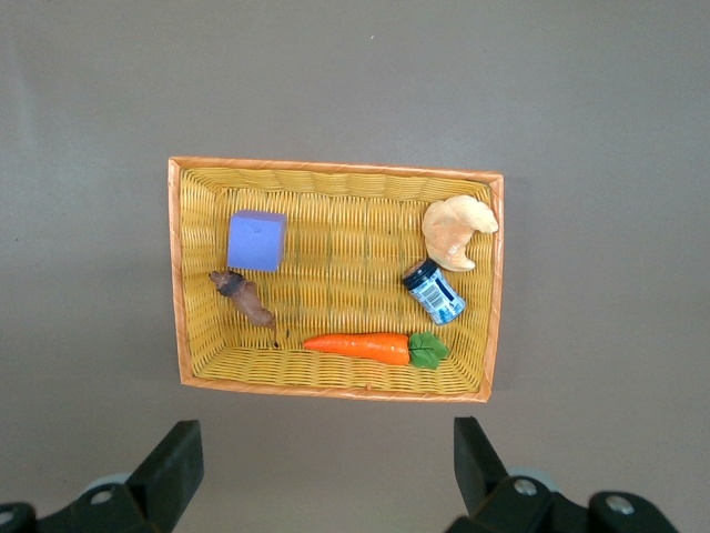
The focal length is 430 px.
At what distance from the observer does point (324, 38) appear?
0.54 m

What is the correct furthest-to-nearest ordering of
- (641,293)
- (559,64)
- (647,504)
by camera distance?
(641,293) > (559,64) > (647,504)

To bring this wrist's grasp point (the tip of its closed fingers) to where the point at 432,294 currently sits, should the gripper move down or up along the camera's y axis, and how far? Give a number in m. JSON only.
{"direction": "up", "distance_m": 0.026}

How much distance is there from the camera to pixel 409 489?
623mm

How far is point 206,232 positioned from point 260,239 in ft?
0.31

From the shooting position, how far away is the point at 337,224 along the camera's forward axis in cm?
56.7

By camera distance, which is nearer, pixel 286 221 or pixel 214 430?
pixel 286 221

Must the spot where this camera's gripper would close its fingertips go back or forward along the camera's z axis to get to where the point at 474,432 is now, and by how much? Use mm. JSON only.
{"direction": "back", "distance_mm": 30}

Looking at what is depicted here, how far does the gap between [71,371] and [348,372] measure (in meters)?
0.40

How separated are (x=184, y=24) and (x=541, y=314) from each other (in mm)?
601

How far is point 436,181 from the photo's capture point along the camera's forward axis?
19.86 inches

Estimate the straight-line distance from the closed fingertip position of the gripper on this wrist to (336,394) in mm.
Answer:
388

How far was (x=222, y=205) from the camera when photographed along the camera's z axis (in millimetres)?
565

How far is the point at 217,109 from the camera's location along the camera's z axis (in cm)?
55.2

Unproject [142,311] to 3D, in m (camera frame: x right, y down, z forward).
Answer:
(-0.298, 0.060, 0.593)

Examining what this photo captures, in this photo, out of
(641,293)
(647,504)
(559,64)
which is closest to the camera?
(647,504)

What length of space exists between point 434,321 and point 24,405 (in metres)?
0.60

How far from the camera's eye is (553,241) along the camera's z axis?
56.9 cm

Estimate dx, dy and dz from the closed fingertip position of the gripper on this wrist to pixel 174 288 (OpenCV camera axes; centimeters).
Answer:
(-21.2, -3.6, 35.8)

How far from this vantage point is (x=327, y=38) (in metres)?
0.54

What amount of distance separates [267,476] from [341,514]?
0.12m

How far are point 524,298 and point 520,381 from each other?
0.12 meters

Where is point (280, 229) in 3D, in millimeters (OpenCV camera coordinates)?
(-92, -46, 511)

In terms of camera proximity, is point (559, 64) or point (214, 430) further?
point (214, 430)

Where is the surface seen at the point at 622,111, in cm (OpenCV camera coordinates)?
(33.9, -20.0, 54.4)

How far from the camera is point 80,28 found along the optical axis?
0.54m

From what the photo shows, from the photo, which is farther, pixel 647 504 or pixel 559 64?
pixel 559 64
